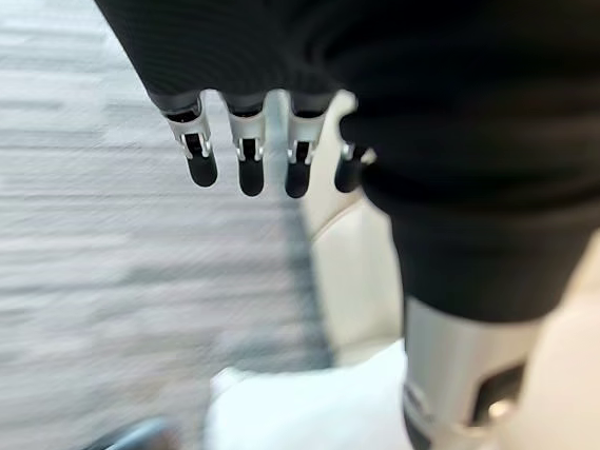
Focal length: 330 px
[request] How far does the point at [136, 193] lie from the point of view of this shot?
[A] 89 cm
[B] 45 cm
[C] 63 cm
[D] 32 cm
[reply] [C]
[request] camera to the point at [486, 321] distance pls
[A] 2 cm
[B] 7 cm
[C] 3 cm
[D] 4 cm
[reply] [B]
[request] Checking: how far is the point at [393, 222] from my camera right now?
[A] 11 cm
[B] 6 cm
[reply] [B]
[request] Does the camera see the point at [172, 116] at a greater distance than the point at [563, 257]?
[A] No
[B] Yes
[reply] [B]
[request] What's the camera's distance to the point at [98, 73]?
[A] 36 cm
[B] 17 cm
[C] 74 cm
[D] 8 cm
[reply] [C]
